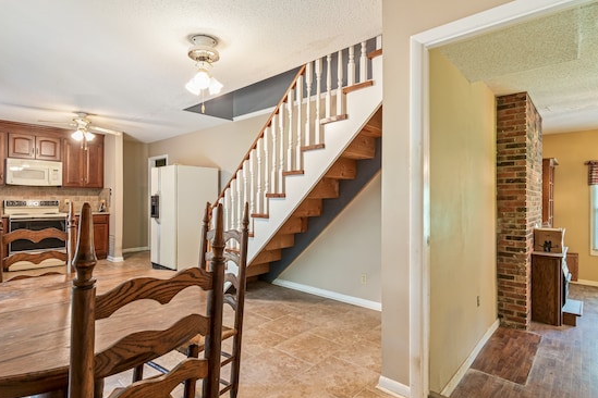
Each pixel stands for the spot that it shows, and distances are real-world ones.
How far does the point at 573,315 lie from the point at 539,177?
5.51 feet

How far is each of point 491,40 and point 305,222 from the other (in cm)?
265

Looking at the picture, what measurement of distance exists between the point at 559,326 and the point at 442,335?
90.7 inches

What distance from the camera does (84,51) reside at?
262 centimetres

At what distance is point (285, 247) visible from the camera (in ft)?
13.9

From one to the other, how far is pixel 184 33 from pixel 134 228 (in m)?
5.51

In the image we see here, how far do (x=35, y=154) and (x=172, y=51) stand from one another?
164 inches

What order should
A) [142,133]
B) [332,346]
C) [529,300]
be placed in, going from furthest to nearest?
1. [142,133]
2. [529,300]
3. [332,346]

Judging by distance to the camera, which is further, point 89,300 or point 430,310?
point 430,310

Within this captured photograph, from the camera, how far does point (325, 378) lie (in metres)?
2.20

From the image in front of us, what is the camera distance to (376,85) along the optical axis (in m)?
2.49

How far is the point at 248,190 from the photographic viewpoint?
3742 mm

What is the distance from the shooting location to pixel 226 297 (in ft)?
6.73

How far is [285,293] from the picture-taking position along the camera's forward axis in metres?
4.18

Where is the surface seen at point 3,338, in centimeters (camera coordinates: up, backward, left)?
(-46, -102, 97)

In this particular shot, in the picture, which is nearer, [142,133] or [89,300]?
[89,300]

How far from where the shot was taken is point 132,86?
3.47m

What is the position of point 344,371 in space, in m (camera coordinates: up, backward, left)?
(-1.22, -2.30, -0.32)

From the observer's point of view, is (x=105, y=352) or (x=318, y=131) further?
(x=318, y=131)

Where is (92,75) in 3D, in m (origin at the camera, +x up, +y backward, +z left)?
(1.24, -3.12, 2.07)

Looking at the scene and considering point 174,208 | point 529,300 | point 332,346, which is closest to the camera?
point 332,346

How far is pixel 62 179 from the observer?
5.42m

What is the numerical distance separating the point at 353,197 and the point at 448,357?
72.5 inches
